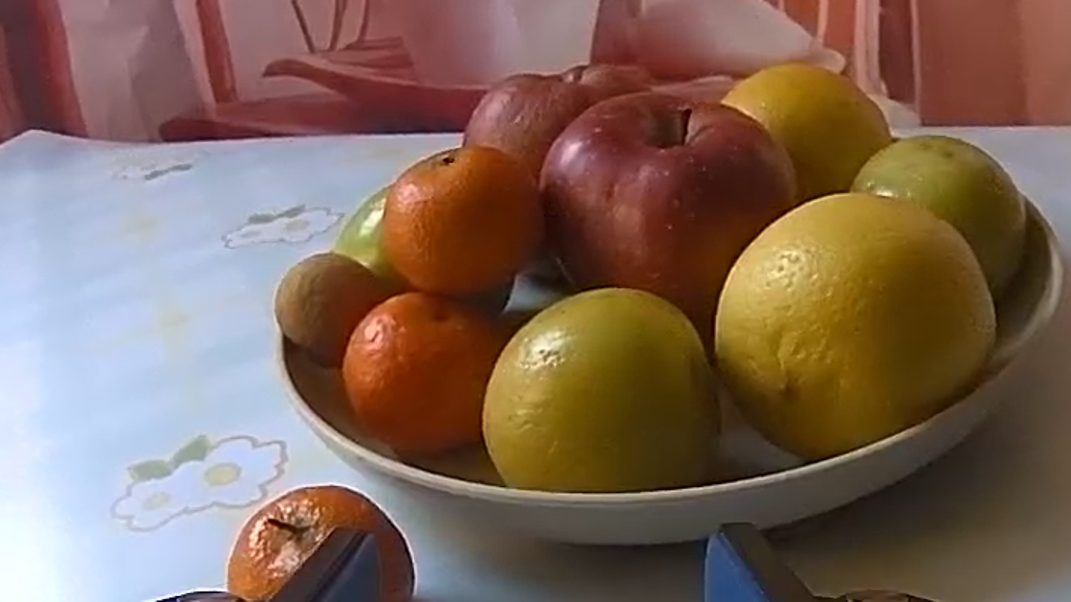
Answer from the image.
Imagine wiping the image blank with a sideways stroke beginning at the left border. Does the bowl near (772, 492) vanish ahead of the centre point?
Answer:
no
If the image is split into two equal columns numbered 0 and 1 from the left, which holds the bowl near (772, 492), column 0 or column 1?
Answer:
column 1
